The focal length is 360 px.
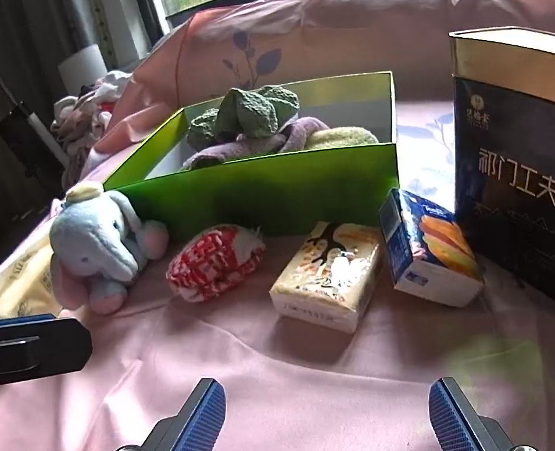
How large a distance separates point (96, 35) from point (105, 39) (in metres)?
0.06

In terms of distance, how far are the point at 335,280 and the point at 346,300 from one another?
0.02 m

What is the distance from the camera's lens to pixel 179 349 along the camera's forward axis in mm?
219

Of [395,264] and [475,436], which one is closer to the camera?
[475,436]

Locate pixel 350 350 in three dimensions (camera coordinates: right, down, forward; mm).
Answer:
(39, 68, 184)

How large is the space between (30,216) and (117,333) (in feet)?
7.08

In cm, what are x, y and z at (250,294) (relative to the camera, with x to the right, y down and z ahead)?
(-1.9, 4.7, 24.3)

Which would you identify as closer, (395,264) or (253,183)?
(395,264)

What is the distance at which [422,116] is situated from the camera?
0.42 m

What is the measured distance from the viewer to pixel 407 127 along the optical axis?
39.9 cm

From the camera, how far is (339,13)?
1.684ft

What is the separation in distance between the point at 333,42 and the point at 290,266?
0.45 meters

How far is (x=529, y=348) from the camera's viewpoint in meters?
0.15

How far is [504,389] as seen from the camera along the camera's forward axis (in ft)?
0.44

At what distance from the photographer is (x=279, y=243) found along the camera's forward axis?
0.28 meters

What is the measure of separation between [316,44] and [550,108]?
48.0 centimetres

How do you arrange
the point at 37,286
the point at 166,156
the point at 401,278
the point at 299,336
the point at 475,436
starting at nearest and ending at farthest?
the point at 475,436 < the point at 401,278 < the point at 299,336 < the point at 37,286 < the point at 166,156

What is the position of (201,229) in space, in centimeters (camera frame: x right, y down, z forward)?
(-6.5, 0.2, 30.4)

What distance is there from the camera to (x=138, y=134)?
2.068 ft

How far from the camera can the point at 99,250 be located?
0.24 meters

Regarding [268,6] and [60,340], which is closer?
[60,340]

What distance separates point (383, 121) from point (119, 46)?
1.29 meters

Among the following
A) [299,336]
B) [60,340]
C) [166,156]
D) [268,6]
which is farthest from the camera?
[268,6]
